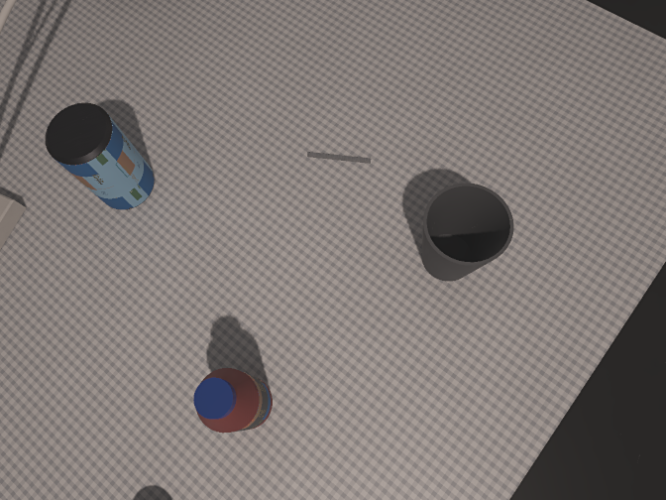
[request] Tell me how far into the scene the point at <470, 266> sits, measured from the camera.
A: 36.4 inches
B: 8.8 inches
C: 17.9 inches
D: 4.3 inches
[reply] C
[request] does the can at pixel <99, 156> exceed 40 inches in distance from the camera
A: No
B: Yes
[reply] A
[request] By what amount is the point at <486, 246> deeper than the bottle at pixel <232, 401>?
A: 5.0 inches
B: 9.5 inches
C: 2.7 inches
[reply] A
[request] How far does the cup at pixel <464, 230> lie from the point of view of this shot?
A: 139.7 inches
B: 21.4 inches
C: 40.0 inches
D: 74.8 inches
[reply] B
